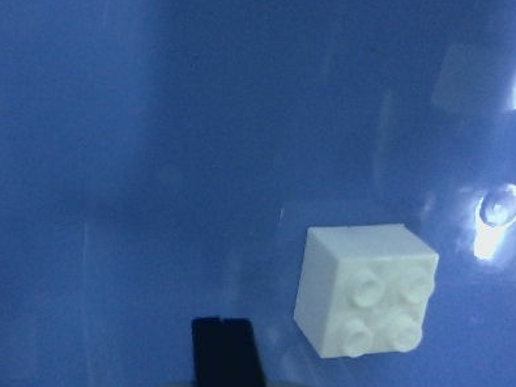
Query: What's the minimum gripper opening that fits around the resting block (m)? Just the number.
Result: 0.039
